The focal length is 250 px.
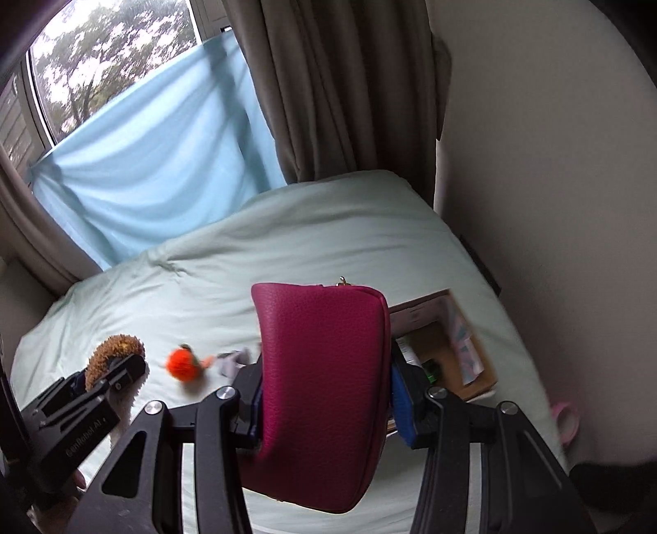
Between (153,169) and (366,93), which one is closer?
(366,93)

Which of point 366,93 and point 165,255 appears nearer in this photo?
point 366,93

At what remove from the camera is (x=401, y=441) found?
0.328 metres

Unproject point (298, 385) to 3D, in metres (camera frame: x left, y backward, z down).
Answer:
(0.011, -0.082, 0.036)

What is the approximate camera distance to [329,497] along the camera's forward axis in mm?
68

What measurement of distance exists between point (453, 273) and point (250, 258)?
497 mm

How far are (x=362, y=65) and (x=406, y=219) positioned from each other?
494 millimetres

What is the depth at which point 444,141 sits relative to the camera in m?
0.674

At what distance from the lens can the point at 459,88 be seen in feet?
1.578

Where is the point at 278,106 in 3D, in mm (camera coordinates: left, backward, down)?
(138, -565, -482)

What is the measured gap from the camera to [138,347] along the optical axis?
15.9cm

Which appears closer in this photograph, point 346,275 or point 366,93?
point 346,275

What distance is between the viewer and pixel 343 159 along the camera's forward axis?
76.6 centimetres

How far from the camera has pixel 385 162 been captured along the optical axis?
32.59 inches

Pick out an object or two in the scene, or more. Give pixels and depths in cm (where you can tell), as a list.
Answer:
- cardboard box (472, 361): 31.8 cm
- pink ring (566, 422)
- magenta pouch (325, 378): 8.6 cm

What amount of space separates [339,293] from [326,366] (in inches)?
1.29

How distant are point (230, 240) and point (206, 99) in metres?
0.555

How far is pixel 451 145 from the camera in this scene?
0.643 metres
